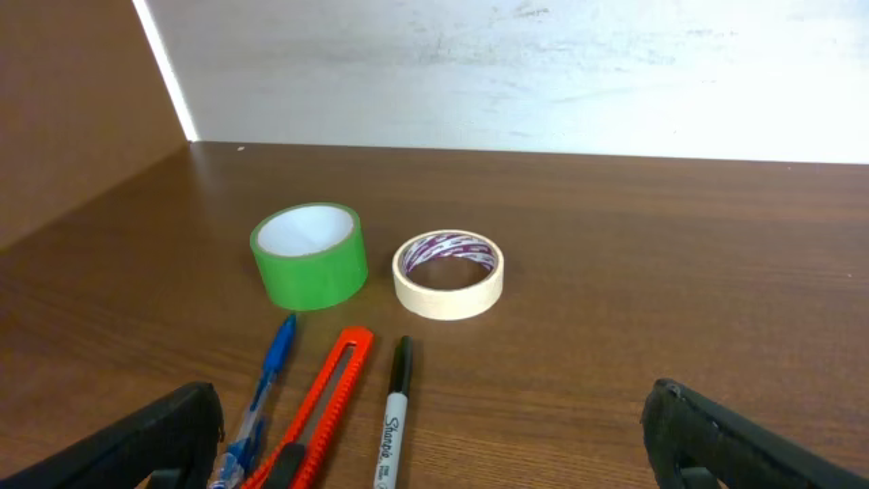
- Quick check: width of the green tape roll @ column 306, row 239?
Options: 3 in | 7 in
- 3 in
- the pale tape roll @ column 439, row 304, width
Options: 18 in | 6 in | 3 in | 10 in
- 3 in
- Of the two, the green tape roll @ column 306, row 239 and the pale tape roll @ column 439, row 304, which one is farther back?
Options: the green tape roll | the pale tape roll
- the green tape roll
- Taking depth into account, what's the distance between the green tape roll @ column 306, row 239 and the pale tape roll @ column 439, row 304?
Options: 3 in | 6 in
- 6 in
